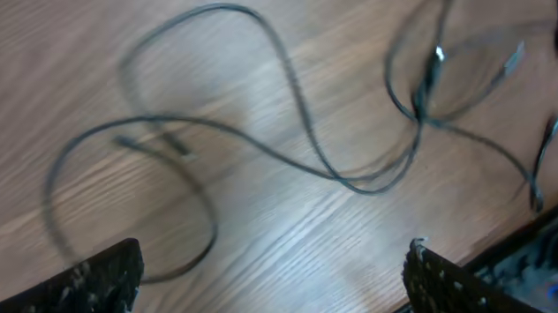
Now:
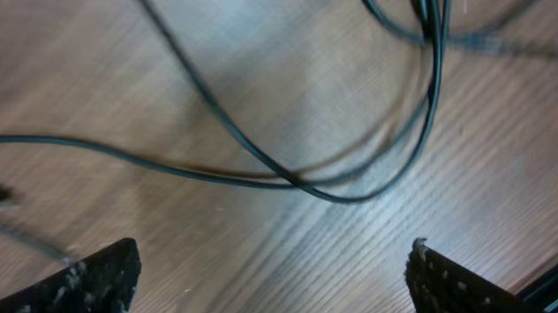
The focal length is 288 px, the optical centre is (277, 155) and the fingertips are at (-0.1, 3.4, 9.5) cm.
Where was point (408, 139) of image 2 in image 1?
[398, 166]
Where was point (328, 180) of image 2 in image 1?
[355, 179]
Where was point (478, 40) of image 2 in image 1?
[439, 123]
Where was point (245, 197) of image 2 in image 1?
[308, 181]
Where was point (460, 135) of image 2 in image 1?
[426, 170]
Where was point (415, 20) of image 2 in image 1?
[411, 107]
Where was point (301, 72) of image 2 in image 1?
[353, 120]
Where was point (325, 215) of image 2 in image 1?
[347, 202]
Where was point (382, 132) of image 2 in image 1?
[386, 160]
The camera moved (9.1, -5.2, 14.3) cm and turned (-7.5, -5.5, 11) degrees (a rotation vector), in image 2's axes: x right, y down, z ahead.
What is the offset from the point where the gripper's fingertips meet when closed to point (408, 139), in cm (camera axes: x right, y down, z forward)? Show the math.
Same point in image 1: (398, 166)
Lens distortion: small
Corrected for the turn = (398, 166) rotated by (7.5, 5.5, -11) degrees = (429, 101)
Shift in y = 101 - 139 = -38 px
Pixels from centre = 101 - 155 = -54 px
Depth = (focal length × move down - pixels from centre × move ahead) / shift = (288 × (-5.2) - (-54) × 14.3) / (-38) = (-1497.6 - (-772.2)) / (-38) = -725.4 / (-38) = 19.1 cm
Right of the camera = (x - centre x) × depth / focal length = (408 - 277) × 19.1 / 288 = 8.7 cm
Down from the camera = (y - centre y) × depth / focal length = (139 - 155) × 19.1 / 288 = -1.1 cm
From the fingertips = (right, down, depth) - fingertips = (8.7, -1.1, 19.1) - (-0.1, 3.4, 9.5) = (8.8, -4.5, 9.6) cm
Is that point where the fingertips would close? no
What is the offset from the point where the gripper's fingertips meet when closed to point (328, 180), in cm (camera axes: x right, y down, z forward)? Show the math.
Same point in image 1: (355, 179)
Lens distortion: small
Corrected for the turn = (355, 179) rotated by (7.5, 5.5, -11) degrees = (385, 123)
Shift in x = 385 - 328 = 57 px
Pixels from centre = 385 - 277 = 108 px
Depth = (focal length × move right - pixels from centre × move ahead) / shift = (288 × 9.1 - 108 × 14.3) / 57 = (2620.8 - 1544.4) / 57 = 1076.4 / 57 = 18.9 cm
Right of the camera = (x - centre x) × depth / focal length = (328 - 277) × 18.9 / 288 = 3.3 cm
Down from the camera = (y - centre y) × depth / focal length = (180 - 155) × 18.9 / 288 = 1.6 cm
From the fingertips = (right, down, depth) - fingertips = (3.3, 1.6, 18.9) - (-0.1, 3.4, 9.5) = (3.4, -1.8, 9.4) cm
Is that point where the fingertips would close? no
